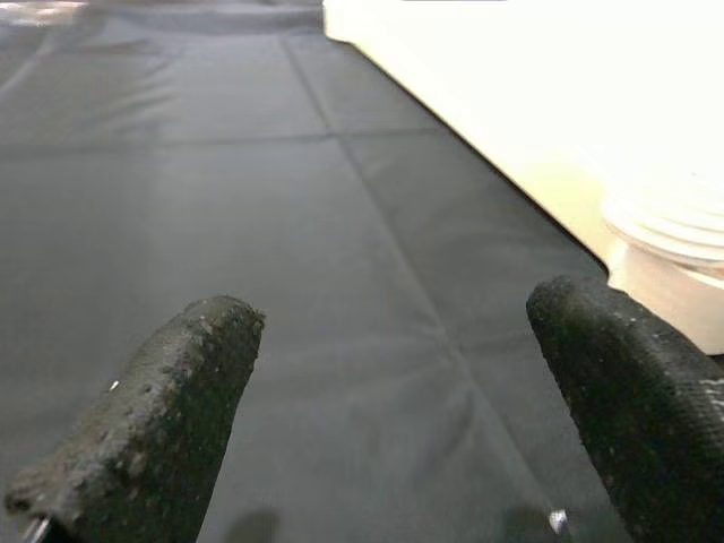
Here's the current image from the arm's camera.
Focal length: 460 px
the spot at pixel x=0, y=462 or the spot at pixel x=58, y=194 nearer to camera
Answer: The spot at pixel x=0, y=462
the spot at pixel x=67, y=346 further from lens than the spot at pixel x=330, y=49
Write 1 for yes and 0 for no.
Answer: 0
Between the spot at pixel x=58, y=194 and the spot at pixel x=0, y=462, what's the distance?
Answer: 17.7 cm
